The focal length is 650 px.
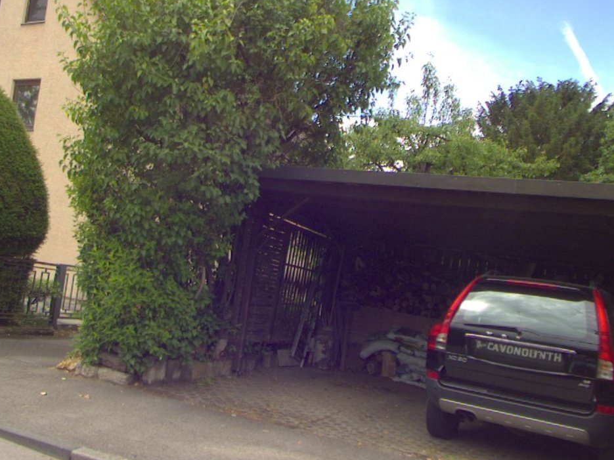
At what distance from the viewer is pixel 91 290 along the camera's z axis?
734 centimetres

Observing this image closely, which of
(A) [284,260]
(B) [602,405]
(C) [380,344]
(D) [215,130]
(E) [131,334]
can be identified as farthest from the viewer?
(C) [380,344]

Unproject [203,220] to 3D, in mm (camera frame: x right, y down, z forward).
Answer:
(-1175, -100, 7247)

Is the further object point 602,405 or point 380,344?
point 380,344

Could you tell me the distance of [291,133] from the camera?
8.89m

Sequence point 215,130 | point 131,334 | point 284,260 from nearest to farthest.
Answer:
point 131,334 → point 215,130 → point 284,260

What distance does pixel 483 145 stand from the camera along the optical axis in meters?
12.1

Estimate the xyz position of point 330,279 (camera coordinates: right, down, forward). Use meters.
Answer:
(0.40, 0.85, 11.39)

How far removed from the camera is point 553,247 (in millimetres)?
9327

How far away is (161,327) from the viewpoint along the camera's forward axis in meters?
7.24

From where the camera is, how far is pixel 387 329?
37.1 ft

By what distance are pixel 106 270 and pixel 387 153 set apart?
6.13 metres

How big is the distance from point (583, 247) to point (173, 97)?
5379 millimetres

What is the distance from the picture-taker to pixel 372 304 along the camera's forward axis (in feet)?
37.5

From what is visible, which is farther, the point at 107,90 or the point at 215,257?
the point at 215,257

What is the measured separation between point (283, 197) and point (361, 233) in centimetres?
303

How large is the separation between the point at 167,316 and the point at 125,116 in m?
2.20

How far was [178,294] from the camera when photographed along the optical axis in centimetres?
732

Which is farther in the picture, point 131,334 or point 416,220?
point 416,220

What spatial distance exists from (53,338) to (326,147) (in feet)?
18.2

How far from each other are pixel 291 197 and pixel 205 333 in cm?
205

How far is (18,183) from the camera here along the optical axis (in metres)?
9.81

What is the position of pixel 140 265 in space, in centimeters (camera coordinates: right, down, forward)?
(-187, 38, 710)
